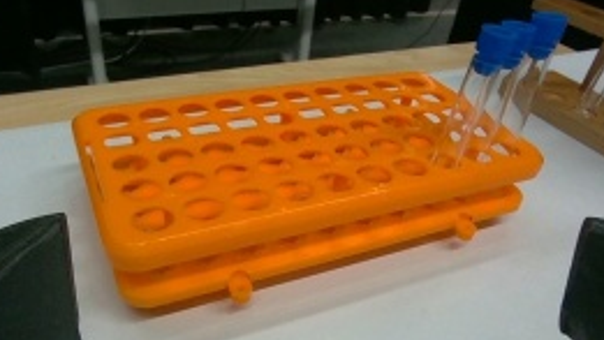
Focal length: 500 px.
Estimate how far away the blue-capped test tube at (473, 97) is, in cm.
24.7
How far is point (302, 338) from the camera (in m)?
0.23
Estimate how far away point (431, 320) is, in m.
0.25
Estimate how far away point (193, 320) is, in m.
0.23
